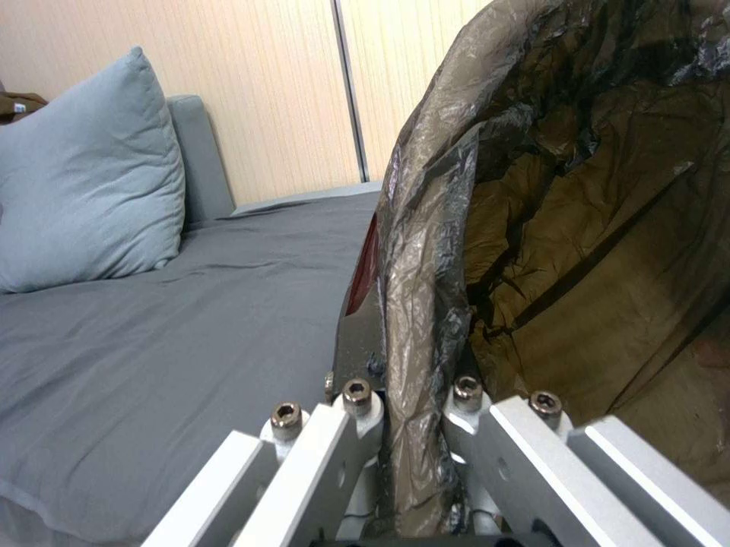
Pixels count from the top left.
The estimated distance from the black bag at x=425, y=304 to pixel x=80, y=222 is 1113 millimetres.
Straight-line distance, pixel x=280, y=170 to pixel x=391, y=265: 1100 millimetres.
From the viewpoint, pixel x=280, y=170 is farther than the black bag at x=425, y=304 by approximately 1047 millimetres.
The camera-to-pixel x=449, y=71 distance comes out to 114 millimetres.
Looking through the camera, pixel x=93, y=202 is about 939 millimetres away.
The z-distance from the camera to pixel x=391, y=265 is 112 millimetres.
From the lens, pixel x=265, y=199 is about 1200 millimetres away.
